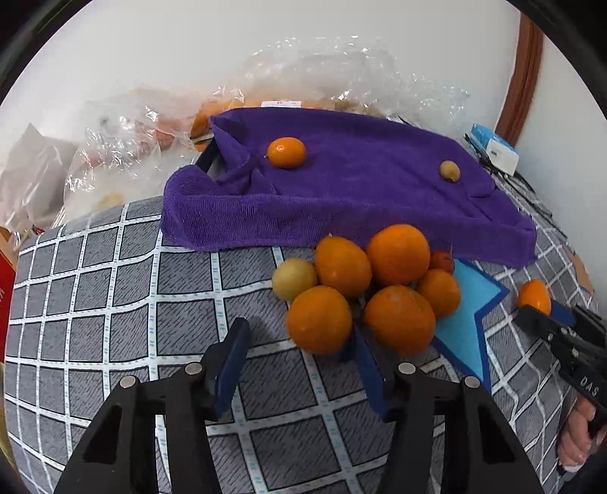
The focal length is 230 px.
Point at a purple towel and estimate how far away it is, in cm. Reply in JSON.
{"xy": [367, 175], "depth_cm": 21.4}
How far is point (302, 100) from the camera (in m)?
0.282
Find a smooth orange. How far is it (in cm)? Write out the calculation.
Pixel: (319, 316)
Edges: (307, 351), (333, 288)
Size in pixels = √((333 − 307)² + (351 − 288)²) = 68 px
Real size ≈ 3.2 cm
Distance from the camera = focal length × real size ÷ size in pixels = 230 × 3.2 ÷ 68 = 10.8 cm
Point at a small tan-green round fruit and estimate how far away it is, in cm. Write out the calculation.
Pixel: (294, 276)
Edges: (273, 290), (312, 265)
Size in pixels = √((312 − 273)² + (290 − 265)²) = 46 px
Real size ≈ 2.5 cm
Distance from the camera = focal length × real size ÷ size in pixels = 230 × 2.5 ÷ 46 = 12.5 cm
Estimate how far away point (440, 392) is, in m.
0.063
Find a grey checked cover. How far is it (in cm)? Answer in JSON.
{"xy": [108, 301], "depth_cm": 11.9}
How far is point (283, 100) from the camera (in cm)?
27.2
